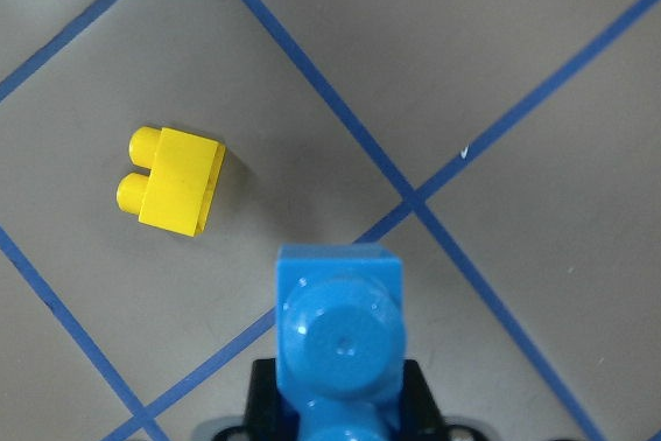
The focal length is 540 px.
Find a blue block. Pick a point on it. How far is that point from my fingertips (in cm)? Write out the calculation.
Where the fingertips would meet: pixel (341, 389), depth ≈ 16.0 cm
Blue block: pixel (338, 309), depth ≈ 13.2 cm
Ahead = object depth - fingertip depth = 13.2 - 16.0 = -2.8 cm
Right of the fingertips ≈ -0.3 cm
Down from the fingertips ≈ -3.0 cm
Total distance = √(ahead² + right² + down²) = √((-2.8)² + (-0.3)² + (-3.0)²) = 4.1 cm
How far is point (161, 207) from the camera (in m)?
0.34
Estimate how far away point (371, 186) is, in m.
0.40
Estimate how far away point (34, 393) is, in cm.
38.8
